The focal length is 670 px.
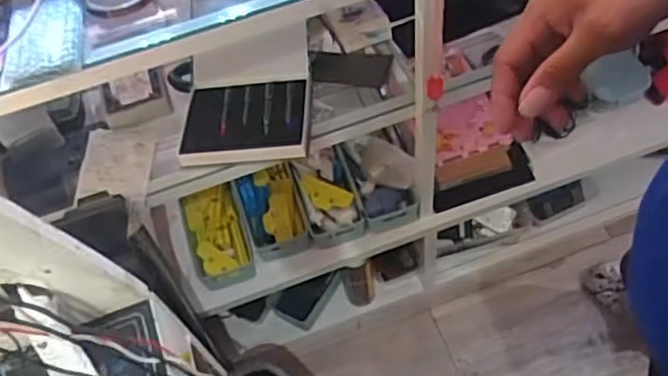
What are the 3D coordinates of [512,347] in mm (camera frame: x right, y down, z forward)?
(380, 338, 1388)

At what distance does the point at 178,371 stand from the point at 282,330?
2.508ft

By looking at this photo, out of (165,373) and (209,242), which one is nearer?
(165,373)

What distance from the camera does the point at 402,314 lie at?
1.444 metres

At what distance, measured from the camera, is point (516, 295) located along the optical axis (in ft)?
4.764

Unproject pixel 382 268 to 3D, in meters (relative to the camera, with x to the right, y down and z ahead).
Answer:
(0.103, 0.170, 1.396)

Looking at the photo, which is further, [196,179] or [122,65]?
[196,179]

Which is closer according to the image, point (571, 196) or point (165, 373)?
point (165, 373)

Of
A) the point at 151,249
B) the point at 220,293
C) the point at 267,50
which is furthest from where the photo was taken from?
the point at 220,293

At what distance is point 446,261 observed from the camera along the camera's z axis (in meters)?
1.441

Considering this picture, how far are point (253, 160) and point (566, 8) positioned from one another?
60.2 cm

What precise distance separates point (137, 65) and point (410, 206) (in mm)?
575

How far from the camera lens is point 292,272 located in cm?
119.8

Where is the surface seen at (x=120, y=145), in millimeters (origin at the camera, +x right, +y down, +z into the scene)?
(-321, -64, 1020)

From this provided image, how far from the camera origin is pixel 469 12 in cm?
120.0

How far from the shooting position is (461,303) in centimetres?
145.0

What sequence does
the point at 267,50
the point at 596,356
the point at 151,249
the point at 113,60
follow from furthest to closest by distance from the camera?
the point at 596,356 → the point at 267,50 → the point at 151,249 → the point at 113,60

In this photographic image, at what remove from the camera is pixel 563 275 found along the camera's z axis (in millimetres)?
1468

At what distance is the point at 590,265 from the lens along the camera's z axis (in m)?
1.468

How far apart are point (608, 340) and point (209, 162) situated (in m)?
0.924

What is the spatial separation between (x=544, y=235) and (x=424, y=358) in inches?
15.32

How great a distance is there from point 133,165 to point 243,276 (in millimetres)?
298

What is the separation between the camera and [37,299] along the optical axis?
0.615 metres
